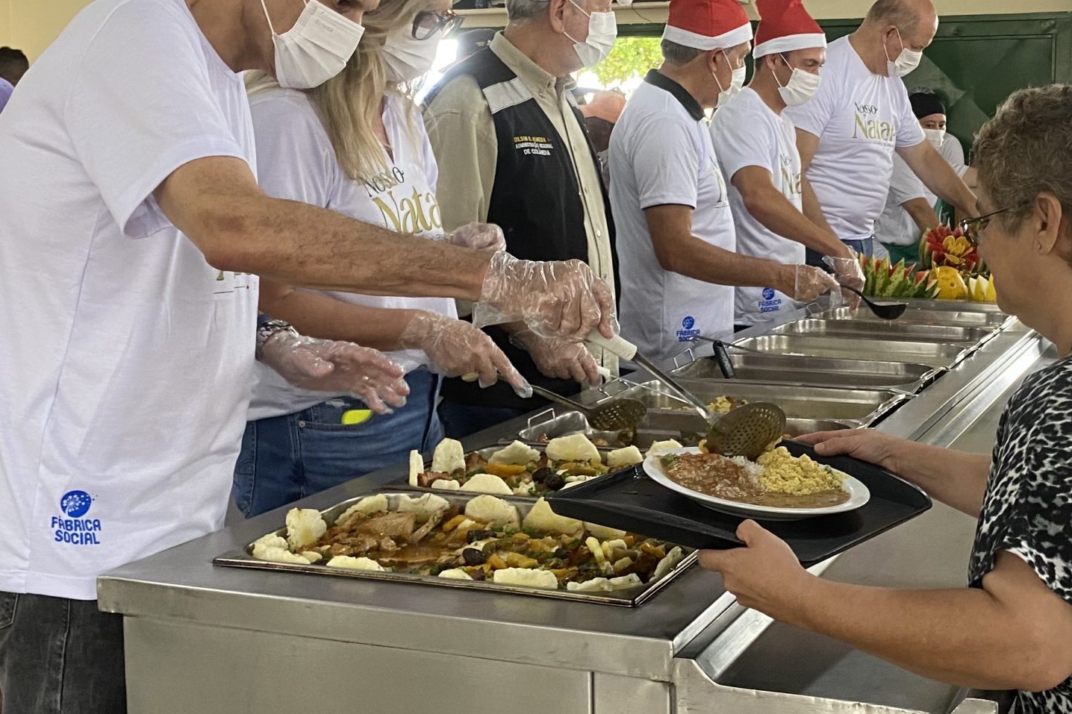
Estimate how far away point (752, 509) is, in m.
1.59
